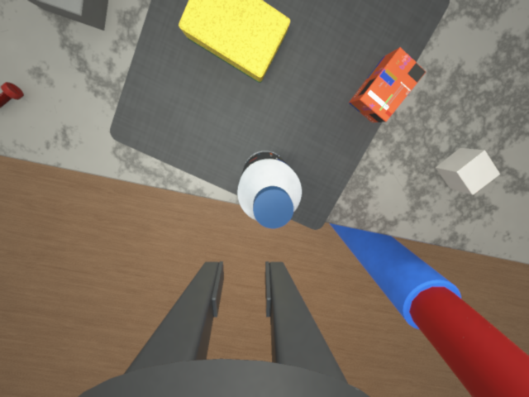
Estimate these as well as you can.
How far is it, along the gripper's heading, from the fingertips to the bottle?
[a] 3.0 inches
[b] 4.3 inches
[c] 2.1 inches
[a]

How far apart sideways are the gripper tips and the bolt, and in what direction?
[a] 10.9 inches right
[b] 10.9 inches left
[b]

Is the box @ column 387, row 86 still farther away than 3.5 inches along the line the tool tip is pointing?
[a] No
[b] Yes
[b]

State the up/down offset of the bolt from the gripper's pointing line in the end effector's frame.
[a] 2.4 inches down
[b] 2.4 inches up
[b]

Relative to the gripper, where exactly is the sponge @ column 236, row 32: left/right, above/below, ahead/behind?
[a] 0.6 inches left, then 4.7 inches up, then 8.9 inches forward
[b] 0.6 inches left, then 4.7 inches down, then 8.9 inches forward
[a]

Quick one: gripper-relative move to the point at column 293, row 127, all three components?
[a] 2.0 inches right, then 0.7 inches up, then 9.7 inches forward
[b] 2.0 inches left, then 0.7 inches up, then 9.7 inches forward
[a]

